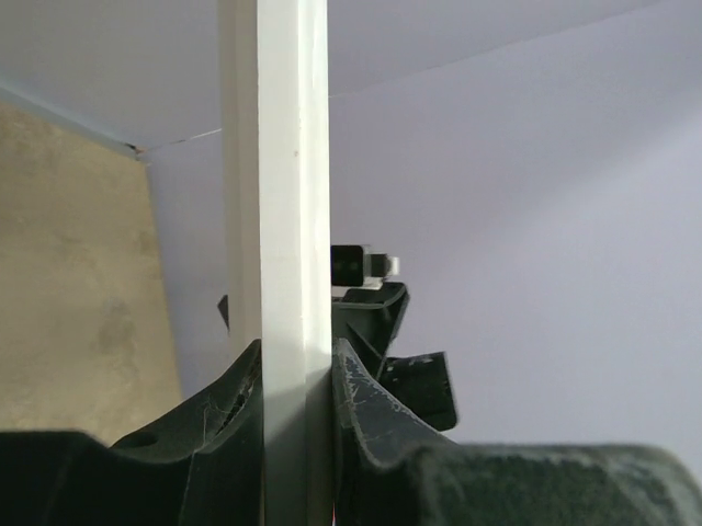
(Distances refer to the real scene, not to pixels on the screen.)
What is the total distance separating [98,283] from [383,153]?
0.472 m

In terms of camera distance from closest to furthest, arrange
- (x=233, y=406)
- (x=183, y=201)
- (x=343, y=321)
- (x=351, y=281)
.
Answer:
(x=233, y=406) → (x=343, y=321) → (x=351, y=281) → (x=183, y=201)

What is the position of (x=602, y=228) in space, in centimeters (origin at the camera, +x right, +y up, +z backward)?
(37.2, 5.1, -71.4)

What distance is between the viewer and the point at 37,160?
57.3 centimetres

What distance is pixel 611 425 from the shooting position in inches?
27.55

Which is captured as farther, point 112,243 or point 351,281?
point 112,243

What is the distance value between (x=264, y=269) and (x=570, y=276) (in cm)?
70.9

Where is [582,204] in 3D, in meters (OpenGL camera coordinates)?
(0.346, 0.088, -0.720)

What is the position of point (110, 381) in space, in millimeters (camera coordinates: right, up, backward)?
(-328, -162, -621)

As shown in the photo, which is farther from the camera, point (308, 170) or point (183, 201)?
point (183, 201)

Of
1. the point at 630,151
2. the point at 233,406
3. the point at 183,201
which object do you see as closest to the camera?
the point at 233,406

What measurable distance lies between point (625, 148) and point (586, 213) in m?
0.110

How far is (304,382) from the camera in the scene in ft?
0.333

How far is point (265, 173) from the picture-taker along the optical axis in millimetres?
97

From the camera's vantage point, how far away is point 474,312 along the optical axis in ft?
2.420

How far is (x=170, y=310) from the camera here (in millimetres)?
813

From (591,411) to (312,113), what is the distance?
2.452 ft

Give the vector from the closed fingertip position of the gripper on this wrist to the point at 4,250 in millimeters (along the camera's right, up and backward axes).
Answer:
(-368, 40, -352)

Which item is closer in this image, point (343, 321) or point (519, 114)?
point (343, 321)

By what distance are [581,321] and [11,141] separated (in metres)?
0.800

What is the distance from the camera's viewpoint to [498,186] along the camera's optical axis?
0.740 meters

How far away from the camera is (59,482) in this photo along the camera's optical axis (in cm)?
3.0

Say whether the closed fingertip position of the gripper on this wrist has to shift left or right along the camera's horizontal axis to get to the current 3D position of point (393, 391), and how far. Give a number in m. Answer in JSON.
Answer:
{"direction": "right", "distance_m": 0.053}

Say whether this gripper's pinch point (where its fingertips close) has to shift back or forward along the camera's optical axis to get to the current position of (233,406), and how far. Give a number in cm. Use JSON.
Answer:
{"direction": "back", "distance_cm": 6.0}

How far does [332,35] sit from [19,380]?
1.818 feet

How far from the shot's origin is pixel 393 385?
0.434 metres

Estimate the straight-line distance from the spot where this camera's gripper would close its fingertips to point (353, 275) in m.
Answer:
0.311
